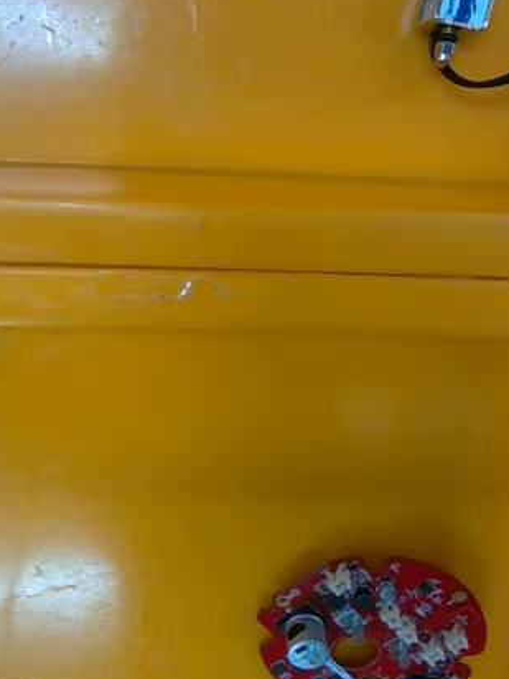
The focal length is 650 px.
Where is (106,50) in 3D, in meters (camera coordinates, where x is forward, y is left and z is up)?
(0.197, 0.045, 0.086)

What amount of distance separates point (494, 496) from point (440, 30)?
16.9 cm

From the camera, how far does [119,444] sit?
0.765 ft

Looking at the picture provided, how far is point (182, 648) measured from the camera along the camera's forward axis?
0.264m

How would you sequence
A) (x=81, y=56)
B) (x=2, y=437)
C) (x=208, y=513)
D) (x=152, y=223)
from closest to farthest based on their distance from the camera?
1. (x=152, y=223)
2. (x=81, y=56)
3. (x=2, y=437)
4. (x=208, y=513)

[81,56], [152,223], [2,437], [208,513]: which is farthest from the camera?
[208,513]

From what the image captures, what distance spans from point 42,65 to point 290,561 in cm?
19.9

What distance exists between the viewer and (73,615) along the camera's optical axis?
252mm

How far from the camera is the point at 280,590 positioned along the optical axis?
10.28 inches

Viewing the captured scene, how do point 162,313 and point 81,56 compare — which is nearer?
point 162,313

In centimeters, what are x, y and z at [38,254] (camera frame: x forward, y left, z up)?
(15.0, 5.1, 2.0)

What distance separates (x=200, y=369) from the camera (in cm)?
23.0

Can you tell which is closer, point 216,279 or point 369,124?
point 216,279

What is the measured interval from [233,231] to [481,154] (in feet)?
0.358

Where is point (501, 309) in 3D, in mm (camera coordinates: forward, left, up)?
(169, -61, 7)

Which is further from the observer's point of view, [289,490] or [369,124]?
[289,490]

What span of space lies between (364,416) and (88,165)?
13.1 cm

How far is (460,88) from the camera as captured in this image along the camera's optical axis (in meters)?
0.216

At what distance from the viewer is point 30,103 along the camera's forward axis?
19.8cm

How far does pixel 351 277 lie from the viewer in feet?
0.532

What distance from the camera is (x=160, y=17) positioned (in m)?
0.197

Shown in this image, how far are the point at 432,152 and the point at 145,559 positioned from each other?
0.180 meters

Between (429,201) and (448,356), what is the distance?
7.7 cm
